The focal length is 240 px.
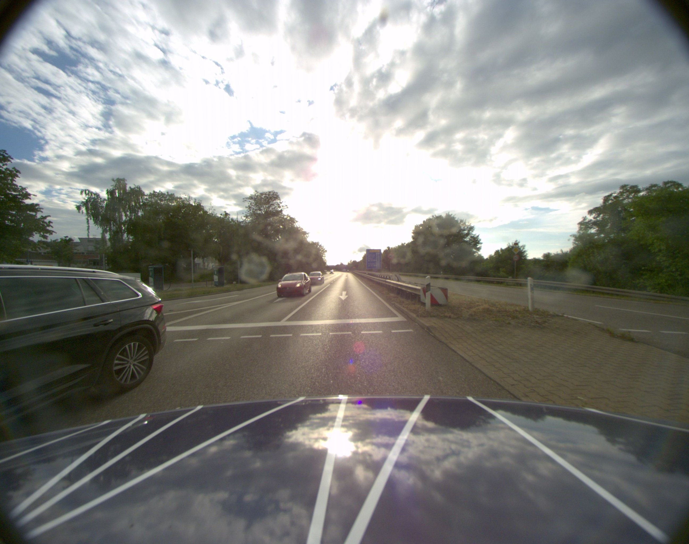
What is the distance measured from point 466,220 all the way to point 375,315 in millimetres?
41761

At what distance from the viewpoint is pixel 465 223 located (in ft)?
140

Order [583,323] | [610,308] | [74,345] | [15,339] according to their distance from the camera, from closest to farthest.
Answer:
[15,339] < [74,345] < [583,323] < [610,308]

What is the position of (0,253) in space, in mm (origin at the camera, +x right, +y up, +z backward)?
(-22562, 1384, -15787)

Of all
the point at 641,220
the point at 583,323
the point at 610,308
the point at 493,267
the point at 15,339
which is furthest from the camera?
the point at 493,267

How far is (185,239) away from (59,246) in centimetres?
2348

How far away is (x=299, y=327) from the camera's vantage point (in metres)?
7.04

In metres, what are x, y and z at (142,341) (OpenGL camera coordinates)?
(-2.92, -0.96, -3.47)

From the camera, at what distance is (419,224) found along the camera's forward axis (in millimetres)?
51165

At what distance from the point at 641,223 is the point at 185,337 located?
2404 centimetres

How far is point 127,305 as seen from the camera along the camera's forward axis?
3.52 metres

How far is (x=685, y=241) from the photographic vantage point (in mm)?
12519

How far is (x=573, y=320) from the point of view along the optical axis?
7631 mm

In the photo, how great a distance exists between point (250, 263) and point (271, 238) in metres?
12.1

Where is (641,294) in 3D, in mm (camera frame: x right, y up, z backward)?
(18349, -1207, -15039)

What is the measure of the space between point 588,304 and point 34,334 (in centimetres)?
1760

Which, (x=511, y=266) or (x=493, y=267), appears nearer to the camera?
(x=511, y=266)

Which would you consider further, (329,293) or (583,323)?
(329,293)

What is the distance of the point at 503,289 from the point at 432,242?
25517 millimetres

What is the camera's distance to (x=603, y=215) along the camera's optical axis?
27.6 meters

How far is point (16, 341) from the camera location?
2156mm

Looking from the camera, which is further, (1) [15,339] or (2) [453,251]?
(2) [453,251]

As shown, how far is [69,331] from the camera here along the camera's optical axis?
2.56 metres
